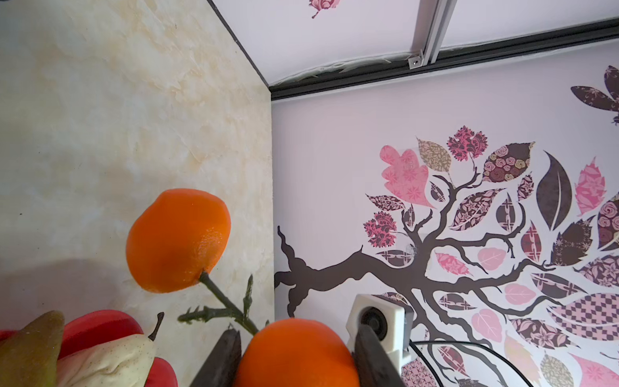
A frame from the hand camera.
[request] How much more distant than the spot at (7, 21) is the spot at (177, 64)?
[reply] ~183 millimetres
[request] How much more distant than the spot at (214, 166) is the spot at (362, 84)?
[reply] ~313 millimetres
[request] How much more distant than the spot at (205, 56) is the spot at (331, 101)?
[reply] ~350 millimetres
